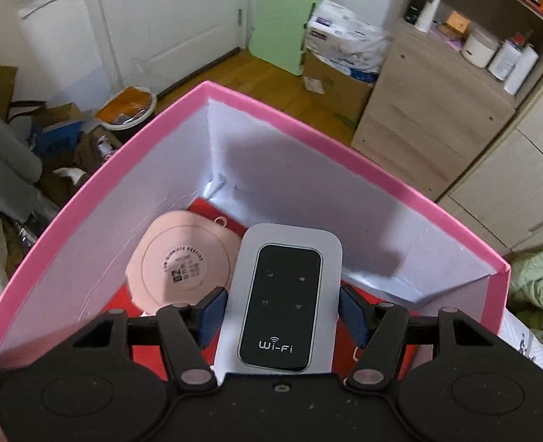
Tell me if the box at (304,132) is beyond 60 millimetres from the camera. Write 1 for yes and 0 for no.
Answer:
1
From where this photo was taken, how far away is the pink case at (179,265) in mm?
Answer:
172 millimetres
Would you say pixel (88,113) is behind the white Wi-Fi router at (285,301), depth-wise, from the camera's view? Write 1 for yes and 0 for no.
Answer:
1
